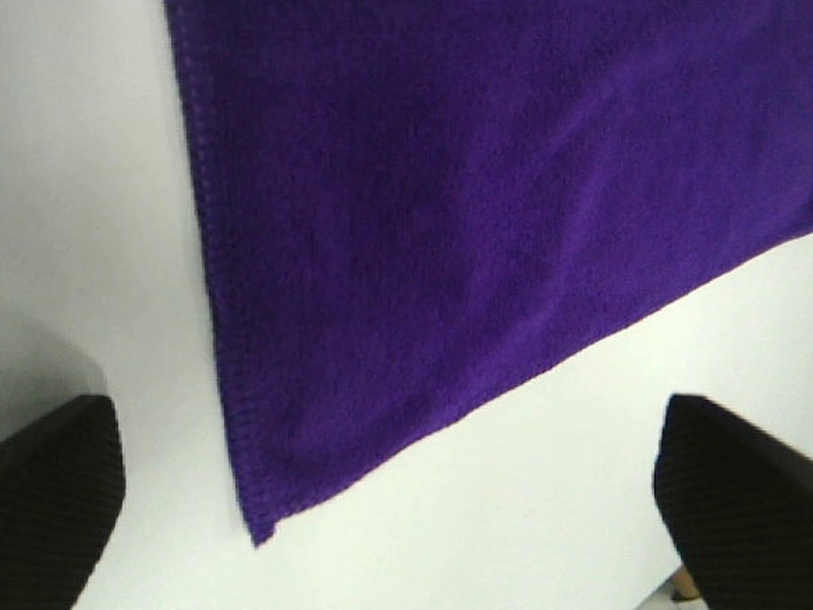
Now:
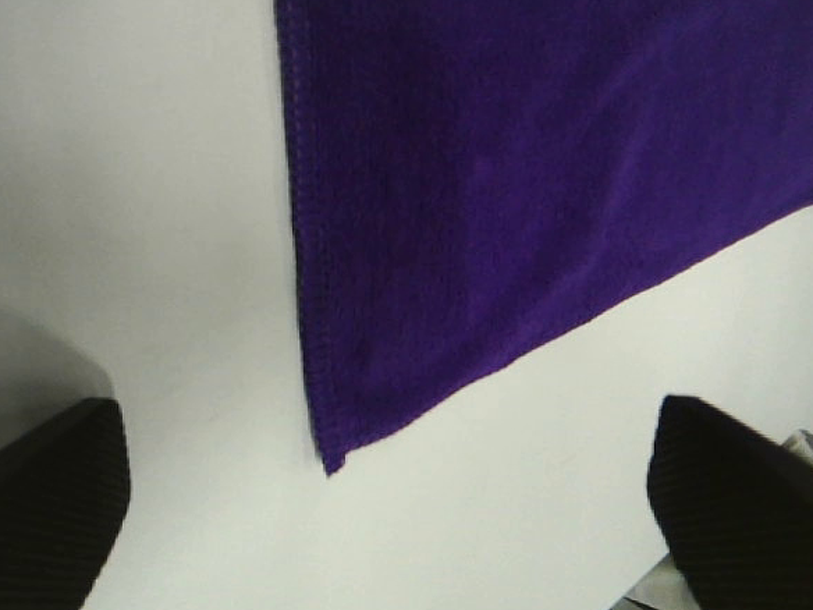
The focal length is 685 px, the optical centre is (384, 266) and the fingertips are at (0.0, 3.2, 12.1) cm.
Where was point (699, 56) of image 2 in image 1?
[664, 94]
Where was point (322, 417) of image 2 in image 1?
[247, 485]
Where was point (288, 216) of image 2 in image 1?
[202, 276]
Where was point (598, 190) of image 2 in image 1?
[554, 234]
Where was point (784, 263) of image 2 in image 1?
[770, 297]
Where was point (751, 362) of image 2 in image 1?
[739, 394]
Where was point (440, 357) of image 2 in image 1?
[382, 415]
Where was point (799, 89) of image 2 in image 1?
[775, 124]
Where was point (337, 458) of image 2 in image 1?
[266, 528]
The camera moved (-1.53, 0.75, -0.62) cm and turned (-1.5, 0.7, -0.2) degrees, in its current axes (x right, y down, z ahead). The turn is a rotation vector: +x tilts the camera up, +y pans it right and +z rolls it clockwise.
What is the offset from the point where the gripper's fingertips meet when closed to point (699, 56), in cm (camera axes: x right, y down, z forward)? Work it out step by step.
In image 1: (664, 94)
Lens distortion: small
Without the rotation = (664, 94) rotated by (1.5, -0.7, 0.2) degrees = (657, 77)
Shift in x = 657 - 699 = -42 px
Pixels from centre = 657 - 384 = 273 px
Depth = (focal length × move right - pixels from centre × move ahead) / shift = (685 × (-1.53) - 273 × (-0.62)) / (-42) = (-1048.05 - (-169.26)) / (-42) = -878.79 / (-42) = 20.9 cm
Right of the camera ≈ 9.5 cm
Down from the camera ≈ -6.4 cm
From the fingertips = (right, down, depth) - fingertips = (9.5, -6.4, 20.9) - (0.0, 3.2, 12.1) = (9.5, -9.6, 8.8) cm
Between the fingers? no
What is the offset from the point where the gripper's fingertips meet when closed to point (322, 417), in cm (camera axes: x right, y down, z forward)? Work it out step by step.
In image 1: (247, 485)
Lens distortion: small
Without the rotation = (247, 485) rotated by (1.5, -0.7, 0.2) degrees = (239, 465)
Shift in x = 239 - 322 = -83 px
Pixels from centre = 239 - 384 = -145 px
Depth = (focal length × move right - pixels from centre × move ahead) / shift = (685 × (-1.53) - (-145) × (-0.62)) / (-83) = (-1048.05 - 89.9) / (-83) = -1137.95 / (-83) = 13.7 cm
Right of the camera = (x - centre x) × depth / focal length = (322 - 384) × 13.7 / 685 = -1.2 cm
Down from the camera = (y - centre y) × depth / focal length = (417 - 266) × 13.7 / 685 = 3.0 cm
From the fingertips = (right, down, depth) - fingertips = (-1.2, 3.0, 13.7) - (0.0, 3.2, 12.1) = (-1.2, -0.2, 1.6) cm
Between the fingers? no
